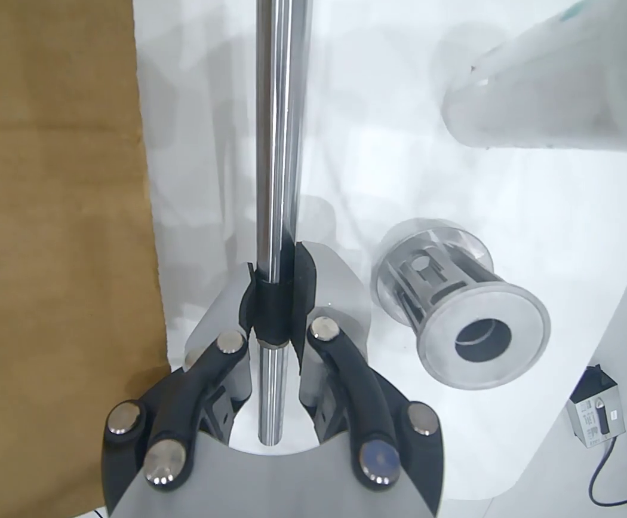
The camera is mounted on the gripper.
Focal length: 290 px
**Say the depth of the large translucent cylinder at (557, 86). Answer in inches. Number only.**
2.8

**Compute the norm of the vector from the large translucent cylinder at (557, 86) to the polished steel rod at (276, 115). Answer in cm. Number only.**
7.5

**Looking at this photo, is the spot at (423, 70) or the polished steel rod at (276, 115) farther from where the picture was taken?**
spot at (423, 70)

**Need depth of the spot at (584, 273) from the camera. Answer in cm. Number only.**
16.4

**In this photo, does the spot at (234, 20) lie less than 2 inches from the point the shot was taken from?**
no

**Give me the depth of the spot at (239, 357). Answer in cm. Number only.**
8.2

